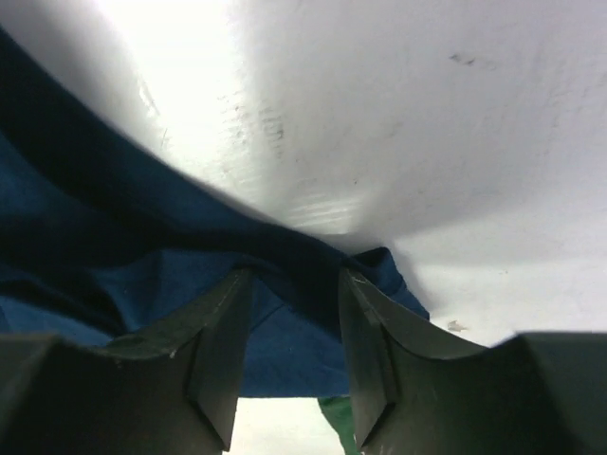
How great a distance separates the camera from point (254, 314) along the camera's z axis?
0.503 feet

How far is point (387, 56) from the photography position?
94mm

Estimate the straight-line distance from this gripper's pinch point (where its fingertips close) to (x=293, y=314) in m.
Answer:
0.02

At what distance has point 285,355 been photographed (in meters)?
0.17

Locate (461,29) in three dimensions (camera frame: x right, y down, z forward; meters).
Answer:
(0.038, -0.047, 0.088)

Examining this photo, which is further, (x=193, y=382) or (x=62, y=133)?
(x=62, y=133)

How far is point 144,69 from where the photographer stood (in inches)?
4.01

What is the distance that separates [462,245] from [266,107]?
0.09 m

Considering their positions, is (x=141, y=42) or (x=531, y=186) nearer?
(x=141, y=42)

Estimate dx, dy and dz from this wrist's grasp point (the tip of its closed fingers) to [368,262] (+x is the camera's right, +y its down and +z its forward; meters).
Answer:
(0.030, -0.004, 0.001)

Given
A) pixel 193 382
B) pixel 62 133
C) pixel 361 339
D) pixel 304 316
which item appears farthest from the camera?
pixel 304 316

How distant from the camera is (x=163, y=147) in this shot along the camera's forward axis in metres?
0.12

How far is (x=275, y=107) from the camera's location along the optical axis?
0.11 metres

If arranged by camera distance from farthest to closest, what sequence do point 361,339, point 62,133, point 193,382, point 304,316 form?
point 304,316
point 62,133
point 361,339
point 193,382

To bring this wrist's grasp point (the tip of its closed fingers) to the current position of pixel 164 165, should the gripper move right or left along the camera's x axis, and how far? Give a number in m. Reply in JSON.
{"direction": "left", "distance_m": 0.042}

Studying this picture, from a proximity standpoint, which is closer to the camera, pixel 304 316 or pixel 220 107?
pixel 220 107

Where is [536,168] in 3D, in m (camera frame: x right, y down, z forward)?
(0.074, -0.018, 0.116)

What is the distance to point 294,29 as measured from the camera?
9.2cm

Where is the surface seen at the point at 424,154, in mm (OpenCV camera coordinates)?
(38, -22, 116)

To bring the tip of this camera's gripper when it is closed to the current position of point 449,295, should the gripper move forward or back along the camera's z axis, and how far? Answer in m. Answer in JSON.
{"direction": "forward", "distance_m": 0.021}

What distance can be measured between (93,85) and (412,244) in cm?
12.1

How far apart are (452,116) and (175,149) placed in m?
0.09

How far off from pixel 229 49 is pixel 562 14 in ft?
0.26

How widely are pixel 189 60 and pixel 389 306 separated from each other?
8.4cm

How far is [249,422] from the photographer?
34.7cm

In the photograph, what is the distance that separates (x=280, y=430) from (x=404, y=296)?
0.888ft

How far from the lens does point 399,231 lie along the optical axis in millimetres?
142
